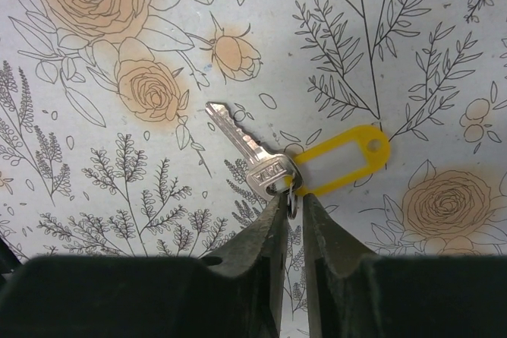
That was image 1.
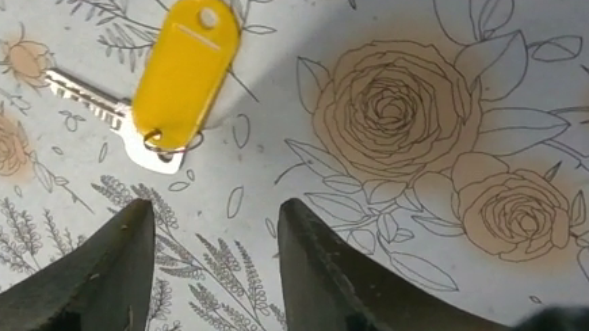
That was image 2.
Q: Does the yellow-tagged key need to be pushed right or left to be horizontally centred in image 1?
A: left
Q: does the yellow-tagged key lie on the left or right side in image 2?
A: left
